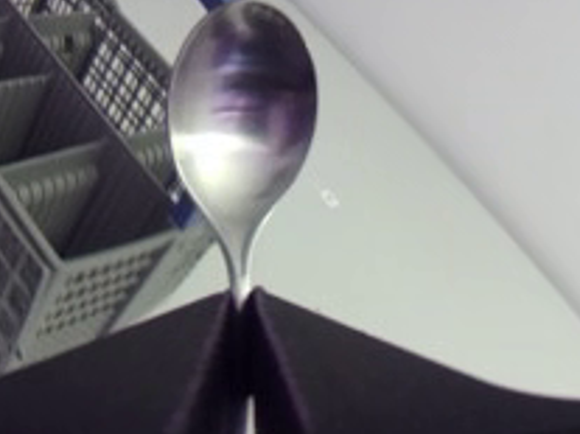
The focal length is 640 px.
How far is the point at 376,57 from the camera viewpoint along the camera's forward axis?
2.746 feet

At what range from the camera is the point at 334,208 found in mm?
587

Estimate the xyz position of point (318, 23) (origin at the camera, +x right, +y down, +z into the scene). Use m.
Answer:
(0.042, -0.273, 0.874)

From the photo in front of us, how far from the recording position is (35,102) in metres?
0.315

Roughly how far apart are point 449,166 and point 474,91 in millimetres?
105

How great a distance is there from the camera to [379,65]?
838 mm

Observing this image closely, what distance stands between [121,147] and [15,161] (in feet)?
0.272

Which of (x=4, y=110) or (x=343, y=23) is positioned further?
(x=343, y=23)

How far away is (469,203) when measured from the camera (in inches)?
29.96

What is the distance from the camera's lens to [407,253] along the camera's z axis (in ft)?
1.989

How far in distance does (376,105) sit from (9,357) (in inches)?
24.16

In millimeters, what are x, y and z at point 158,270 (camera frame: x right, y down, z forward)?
(-63, 26, 303)

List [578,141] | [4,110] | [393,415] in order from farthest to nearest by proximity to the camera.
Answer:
[578,141] → [4,110] → [393,415]

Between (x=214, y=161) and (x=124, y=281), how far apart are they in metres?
0.193

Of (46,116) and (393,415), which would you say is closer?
(393,415)

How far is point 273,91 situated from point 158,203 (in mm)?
190

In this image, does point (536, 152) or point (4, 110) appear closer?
point (4, 110)

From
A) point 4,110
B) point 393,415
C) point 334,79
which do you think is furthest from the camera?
point 334,79

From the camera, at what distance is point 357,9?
83.8cm

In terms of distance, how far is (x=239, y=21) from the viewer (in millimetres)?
110

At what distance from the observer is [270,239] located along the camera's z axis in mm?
508

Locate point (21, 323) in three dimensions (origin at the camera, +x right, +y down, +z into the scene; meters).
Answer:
(-0.113, 0.048, 0.252)

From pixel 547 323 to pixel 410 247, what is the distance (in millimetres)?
203
